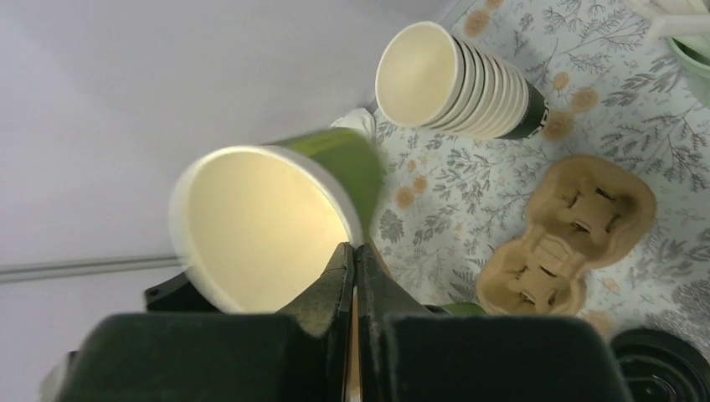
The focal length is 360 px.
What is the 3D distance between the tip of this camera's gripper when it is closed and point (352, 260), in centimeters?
2.8

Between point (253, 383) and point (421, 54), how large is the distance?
343 millimetres

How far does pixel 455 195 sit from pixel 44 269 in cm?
88.6

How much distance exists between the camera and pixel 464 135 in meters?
0.369

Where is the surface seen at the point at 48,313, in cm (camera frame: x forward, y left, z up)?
(76.5, 66.1, -23.2)

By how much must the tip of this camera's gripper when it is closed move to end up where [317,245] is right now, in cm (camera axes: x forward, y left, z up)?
(5.0, 2.2, -0.4)

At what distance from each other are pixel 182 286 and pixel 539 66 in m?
0.482

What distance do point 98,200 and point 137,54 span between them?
0.349m

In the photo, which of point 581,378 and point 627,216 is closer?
point 581,378

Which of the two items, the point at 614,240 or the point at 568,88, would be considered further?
the point at 568,88

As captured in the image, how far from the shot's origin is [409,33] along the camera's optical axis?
31.4cm

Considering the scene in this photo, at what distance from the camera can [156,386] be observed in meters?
0.030

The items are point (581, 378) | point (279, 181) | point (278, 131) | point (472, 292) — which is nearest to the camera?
point (581, 378)

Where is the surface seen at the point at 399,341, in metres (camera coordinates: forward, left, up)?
(0.032, -0.004, -0.012)

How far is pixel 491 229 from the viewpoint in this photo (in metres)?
0.515

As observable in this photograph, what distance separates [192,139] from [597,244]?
612mm

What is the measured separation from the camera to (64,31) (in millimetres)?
403

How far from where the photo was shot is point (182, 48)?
0.471m

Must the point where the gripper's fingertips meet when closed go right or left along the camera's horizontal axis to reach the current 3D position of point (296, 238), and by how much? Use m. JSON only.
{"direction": "left", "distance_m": 0.033}

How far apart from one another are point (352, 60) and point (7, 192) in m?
0.594

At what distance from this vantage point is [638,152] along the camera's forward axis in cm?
38.9

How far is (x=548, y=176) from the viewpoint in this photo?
39.6 centimetres

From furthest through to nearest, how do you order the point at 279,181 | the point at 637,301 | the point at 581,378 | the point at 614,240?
1. the point at 637,301
2. the point at 614,240
3. the point at 279,181
4. the point at 581,378

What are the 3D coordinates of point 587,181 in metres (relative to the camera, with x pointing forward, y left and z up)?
(0.400, -0.255, 0.027)

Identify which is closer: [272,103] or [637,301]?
[637,301]

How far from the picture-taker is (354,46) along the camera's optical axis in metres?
0.575

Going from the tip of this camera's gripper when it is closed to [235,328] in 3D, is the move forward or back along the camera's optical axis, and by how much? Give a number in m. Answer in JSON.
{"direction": "back", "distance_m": 0.117}
